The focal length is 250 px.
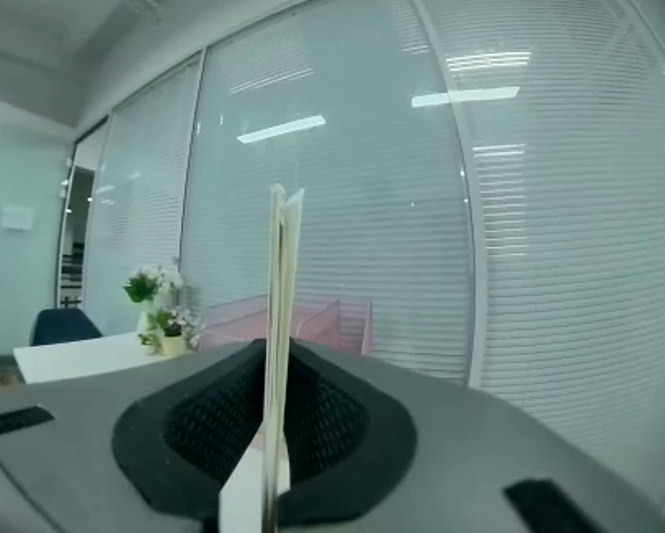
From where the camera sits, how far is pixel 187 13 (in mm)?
1053

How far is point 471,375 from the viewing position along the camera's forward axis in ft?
2.196

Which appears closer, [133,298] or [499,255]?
[499,255]

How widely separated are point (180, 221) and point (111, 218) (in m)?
0.808

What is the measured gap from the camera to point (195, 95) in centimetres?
96.6

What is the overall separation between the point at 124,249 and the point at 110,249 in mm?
215

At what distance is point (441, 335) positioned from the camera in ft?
2.321

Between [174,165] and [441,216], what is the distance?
4.024ft

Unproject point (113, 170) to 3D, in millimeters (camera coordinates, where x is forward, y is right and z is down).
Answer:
(1238, -1568, -629)

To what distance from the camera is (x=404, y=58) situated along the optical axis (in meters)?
0.699

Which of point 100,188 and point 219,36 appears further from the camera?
point 100,188

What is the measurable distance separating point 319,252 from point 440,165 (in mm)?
459

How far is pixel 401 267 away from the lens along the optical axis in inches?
28.97

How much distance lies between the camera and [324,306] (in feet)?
2.622

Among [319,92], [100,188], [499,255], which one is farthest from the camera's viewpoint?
[100,188]

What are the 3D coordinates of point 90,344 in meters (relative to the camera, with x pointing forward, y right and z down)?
(0.728, -0.955, 0.390)

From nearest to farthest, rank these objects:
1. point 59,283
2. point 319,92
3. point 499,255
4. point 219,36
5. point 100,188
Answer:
1. point 499,255
2. point 319,92
3. point 219,36
4. point 100,188
5. point 59,283

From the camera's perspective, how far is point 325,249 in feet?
2.612

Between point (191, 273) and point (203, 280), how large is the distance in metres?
0.075

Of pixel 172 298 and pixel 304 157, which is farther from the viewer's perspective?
pixel 172 298

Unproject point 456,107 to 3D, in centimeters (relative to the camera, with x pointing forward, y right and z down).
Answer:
(66.6, 42.2, -47.5)

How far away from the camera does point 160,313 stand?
83.4 cm

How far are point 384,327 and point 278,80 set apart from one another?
1.029 m
